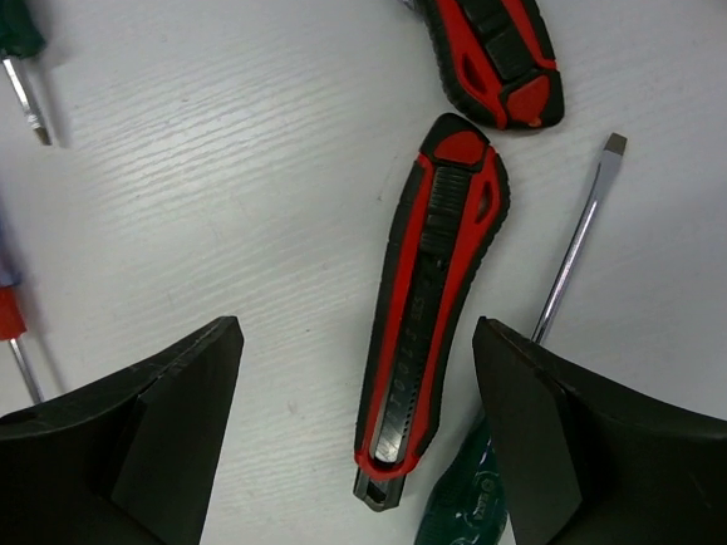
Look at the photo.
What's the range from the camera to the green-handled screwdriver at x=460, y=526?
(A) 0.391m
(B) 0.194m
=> (B)
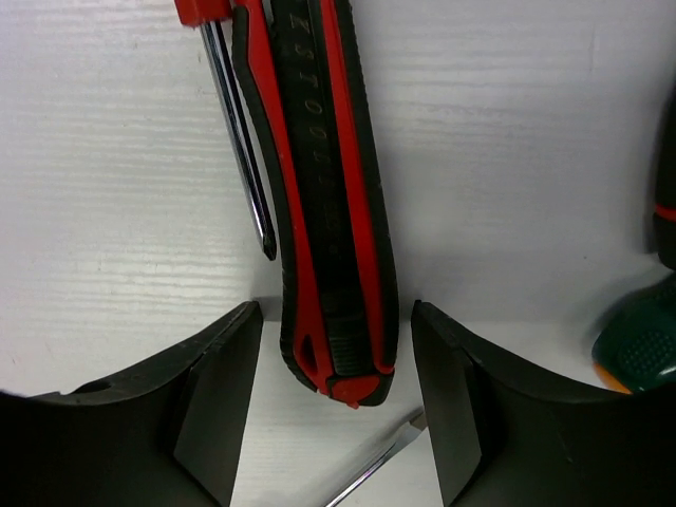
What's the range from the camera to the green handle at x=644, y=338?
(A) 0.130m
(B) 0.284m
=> (A)
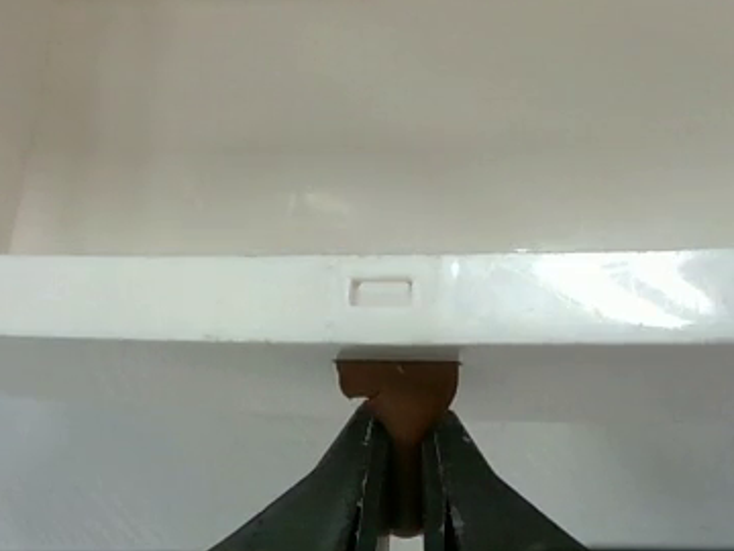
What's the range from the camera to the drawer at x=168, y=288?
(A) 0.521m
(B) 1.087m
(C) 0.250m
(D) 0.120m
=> (D)
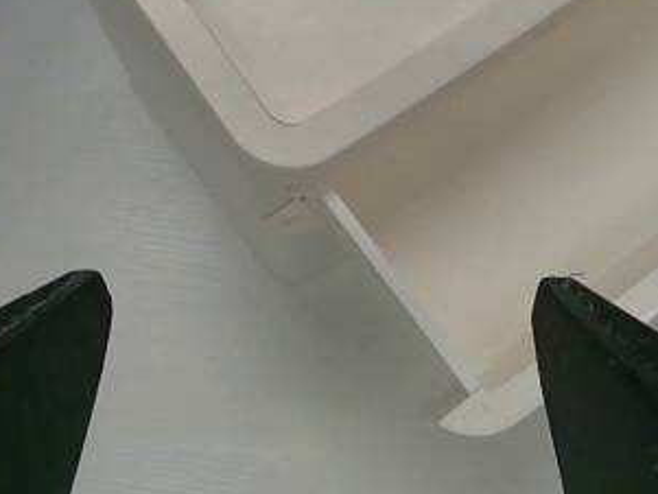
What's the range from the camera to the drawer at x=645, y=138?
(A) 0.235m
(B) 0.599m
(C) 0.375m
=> (C)
